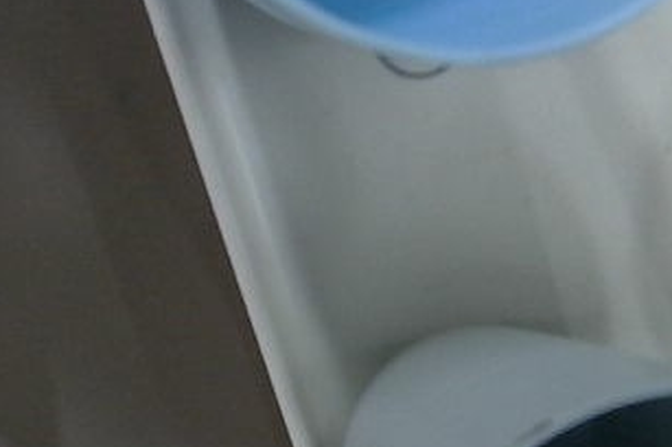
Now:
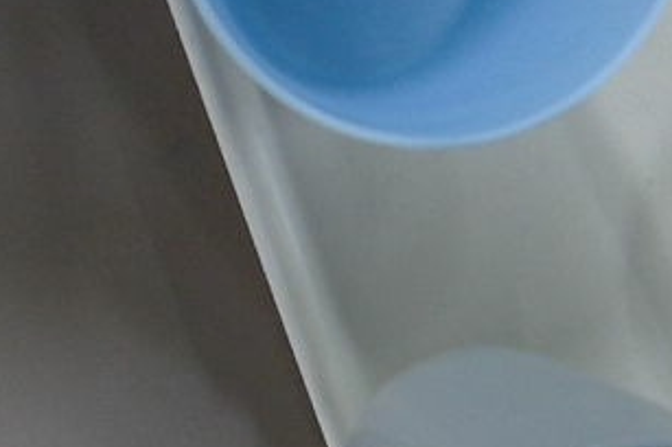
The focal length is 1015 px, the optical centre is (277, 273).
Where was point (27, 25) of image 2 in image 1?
out of view
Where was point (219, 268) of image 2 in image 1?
[172, 236]
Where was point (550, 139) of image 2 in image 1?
[557, 95]
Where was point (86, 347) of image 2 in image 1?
[10, 327]
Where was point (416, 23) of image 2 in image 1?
out of view
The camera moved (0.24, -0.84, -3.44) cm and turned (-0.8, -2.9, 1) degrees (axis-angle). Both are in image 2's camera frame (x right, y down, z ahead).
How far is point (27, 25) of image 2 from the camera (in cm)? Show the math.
Match in image 1: out of view, so can't triangulate
Estimated depth: about 21.7 cm
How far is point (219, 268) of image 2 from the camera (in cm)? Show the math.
Match in image 1: (172, 236)
Lens distortion: small
Without the rotation = (172, 236) rotated by (0.8, 2.9, -1) degrees = (223, 223)
Parallax in y = 223 - 268 = -45 px
Pixels from centre = 223 - 273 = -50 px
Depth = (focal length * move down - pixels from centre * move ahead) / parallax = (1015 * (-0.84) - (-50) * (-3.44)) / (-45) = (-852.6 - 172) / (-45) = -1024.6 / (-45) = 22.8 cm
